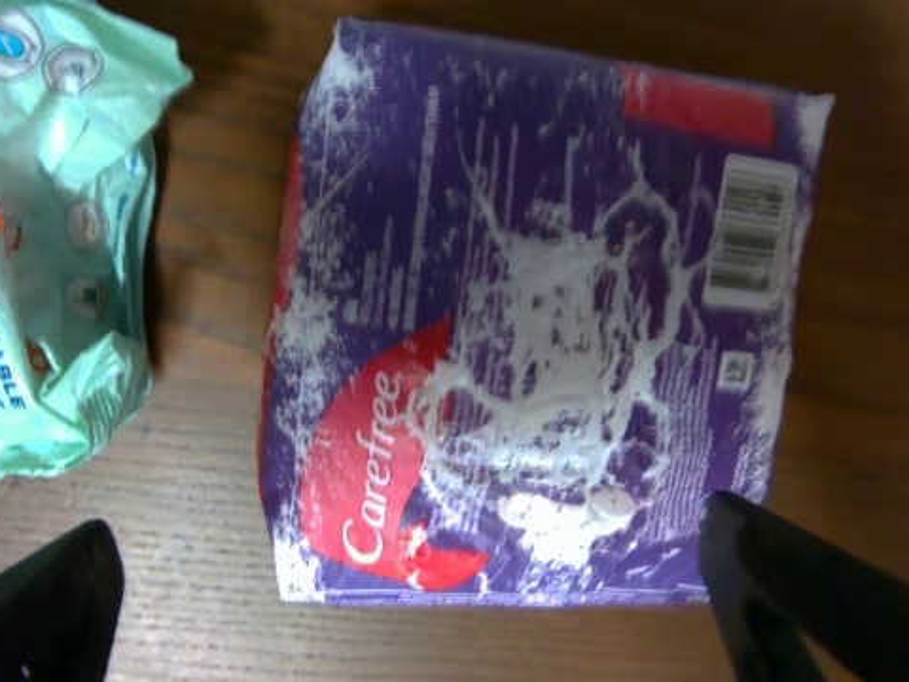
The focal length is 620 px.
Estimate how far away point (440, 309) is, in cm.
12.5
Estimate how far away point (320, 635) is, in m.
0.187
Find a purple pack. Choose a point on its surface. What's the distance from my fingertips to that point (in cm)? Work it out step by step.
Where the fingertips would meet: pixel (390, 564), depth ≈ 9.5 cm
Purple pack: pixel (550, 324), depth ≈ 12.5 cm
Forward = object depth − fingertip depth = 12.5 − 9.5 = 3.0 cm
Right of the fingertips ≈ 3.2 cm
Down from the fingertips ≈ -3.8 cm
Total distance = √(forward² + right² + down²) = √(3.0² + 3.2² + (-3.8)²) = 5.8 cm
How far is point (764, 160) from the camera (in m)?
0.134
